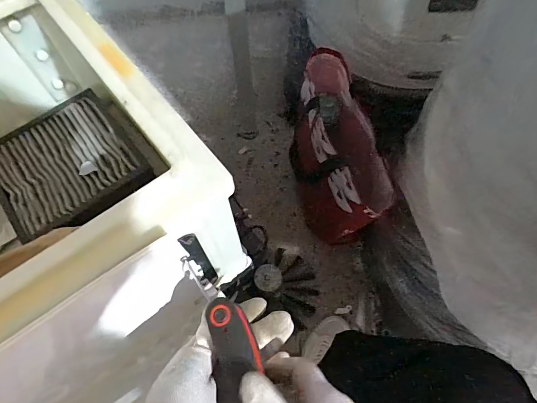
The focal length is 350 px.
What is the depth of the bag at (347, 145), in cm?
79.6
